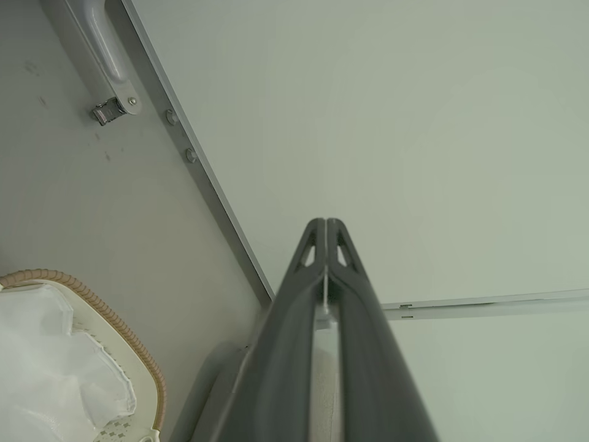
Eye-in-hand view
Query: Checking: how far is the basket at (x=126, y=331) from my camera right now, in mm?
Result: 397 mm.
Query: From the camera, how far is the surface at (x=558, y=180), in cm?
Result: 56.2 cm.
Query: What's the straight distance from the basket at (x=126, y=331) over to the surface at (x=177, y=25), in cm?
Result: 54.6 cm.
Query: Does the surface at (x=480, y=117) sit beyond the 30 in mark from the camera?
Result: No.
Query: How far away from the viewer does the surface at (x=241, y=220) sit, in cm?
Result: 80.6 cm.
